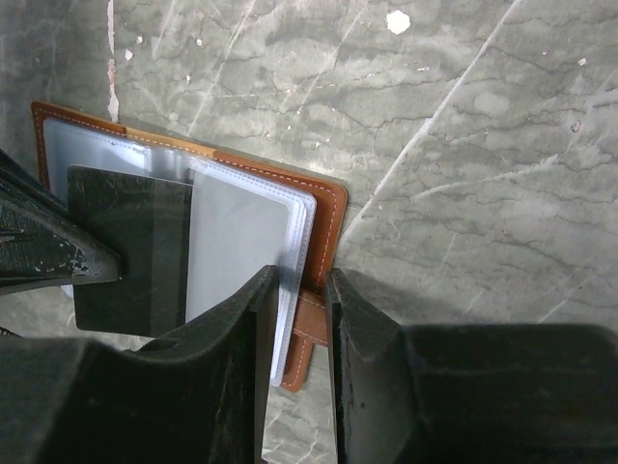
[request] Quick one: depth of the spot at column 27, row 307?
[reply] The distance between the lens and the spot at column 27, row 307 is 0.243 metres.
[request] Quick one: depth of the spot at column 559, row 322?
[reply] The distance between the lens and the spot at column 559, row 322 is 0.136 metres.
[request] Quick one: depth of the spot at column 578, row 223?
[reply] The distance between the lens and the spot at column 578, row 223 is 0.122 metres.
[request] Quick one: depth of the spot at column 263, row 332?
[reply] The distance between the lens and the spot at column 263, row 332 is 0.117 metres.
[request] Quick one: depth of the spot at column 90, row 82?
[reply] The distance between the lens and the spot at column 90, row 82 is 0.169 metres.
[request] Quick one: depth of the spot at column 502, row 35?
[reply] The distance between the lens and the spot at column 502, row 35 is 0.113 metres.
